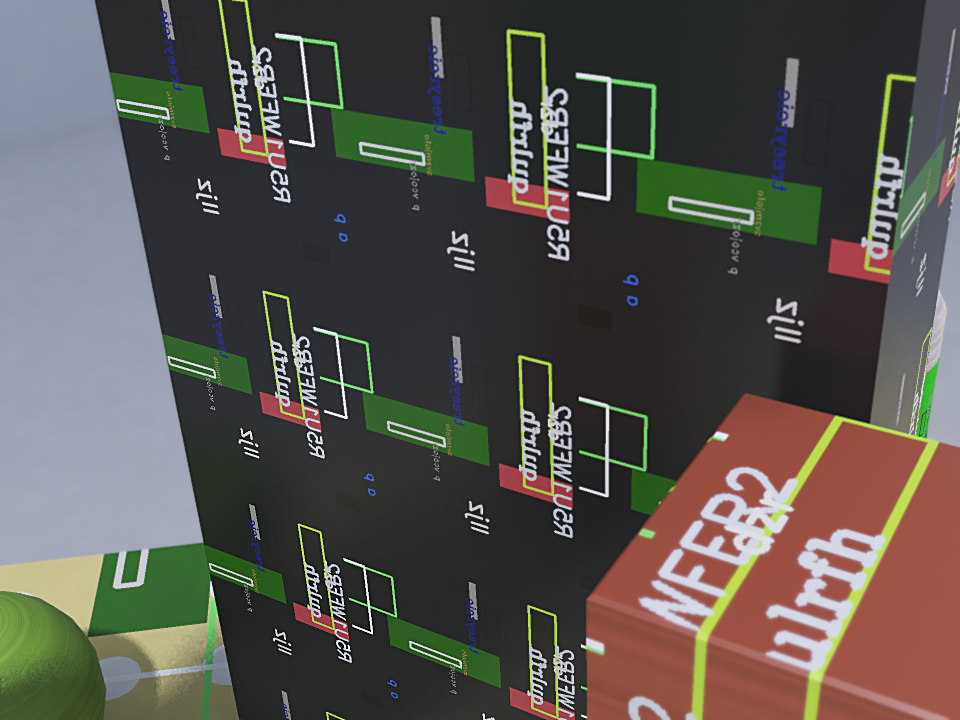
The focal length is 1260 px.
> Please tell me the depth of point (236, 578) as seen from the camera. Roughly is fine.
396 mm.
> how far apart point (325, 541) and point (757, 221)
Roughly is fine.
173 mm.
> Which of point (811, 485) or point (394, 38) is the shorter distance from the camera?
Point (811, 485).
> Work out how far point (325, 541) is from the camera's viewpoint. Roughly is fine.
363 mm.
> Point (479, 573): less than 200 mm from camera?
No.
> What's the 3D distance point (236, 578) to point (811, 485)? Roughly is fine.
224 mm.
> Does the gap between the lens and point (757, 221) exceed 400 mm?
No.
